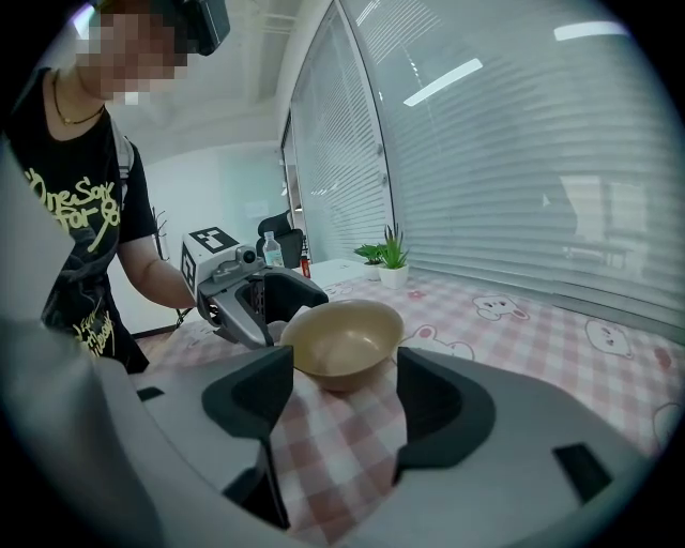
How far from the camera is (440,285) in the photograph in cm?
32.3

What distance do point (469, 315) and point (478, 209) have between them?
220mm

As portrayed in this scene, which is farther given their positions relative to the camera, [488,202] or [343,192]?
[343,192]

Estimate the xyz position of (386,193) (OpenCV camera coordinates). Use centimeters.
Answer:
(12.9, -23.7, 45.7)

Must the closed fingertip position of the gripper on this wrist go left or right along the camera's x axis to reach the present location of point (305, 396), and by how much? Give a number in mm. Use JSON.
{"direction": "left", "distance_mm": 29}

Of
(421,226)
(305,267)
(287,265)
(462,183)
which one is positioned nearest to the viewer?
(462,183)

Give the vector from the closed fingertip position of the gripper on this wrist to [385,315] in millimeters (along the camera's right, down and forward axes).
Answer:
(43, -14, 30)

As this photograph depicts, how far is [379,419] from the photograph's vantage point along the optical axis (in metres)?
0.098

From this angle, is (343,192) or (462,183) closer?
(462,183)

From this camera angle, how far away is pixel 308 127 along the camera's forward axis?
2.963ft

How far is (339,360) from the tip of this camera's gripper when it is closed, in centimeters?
4.1

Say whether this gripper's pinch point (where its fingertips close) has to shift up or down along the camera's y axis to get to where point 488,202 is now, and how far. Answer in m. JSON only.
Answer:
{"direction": "up", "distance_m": 0.186}

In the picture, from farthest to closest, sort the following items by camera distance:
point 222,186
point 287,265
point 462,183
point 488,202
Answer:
1. point 222,186
2. point 287,265
3. point 462,183
4. point 488,202

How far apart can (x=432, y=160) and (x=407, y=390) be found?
1.468ft

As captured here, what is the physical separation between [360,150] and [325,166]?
35.5 cm

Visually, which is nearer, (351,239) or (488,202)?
(488,202)

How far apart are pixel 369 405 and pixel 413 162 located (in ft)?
1.642

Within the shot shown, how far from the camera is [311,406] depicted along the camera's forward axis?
0.116m

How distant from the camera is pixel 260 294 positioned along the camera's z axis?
22.5cm

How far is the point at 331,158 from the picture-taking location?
0.734 meters

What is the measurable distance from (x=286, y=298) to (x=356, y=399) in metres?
0.166

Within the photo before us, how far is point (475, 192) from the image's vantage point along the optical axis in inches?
10.12

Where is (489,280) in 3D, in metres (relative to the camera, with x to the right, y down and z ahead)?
(0.307, 0.022, 0.273)

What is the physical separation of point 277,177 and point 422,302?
97.60 inches

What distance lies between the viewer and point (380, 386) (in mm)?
128

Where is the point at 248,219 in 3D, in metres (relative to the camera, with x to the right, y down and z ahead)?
(-1.306, -0.691, 1.963)

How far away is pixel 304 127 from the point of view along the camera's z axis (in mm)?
971
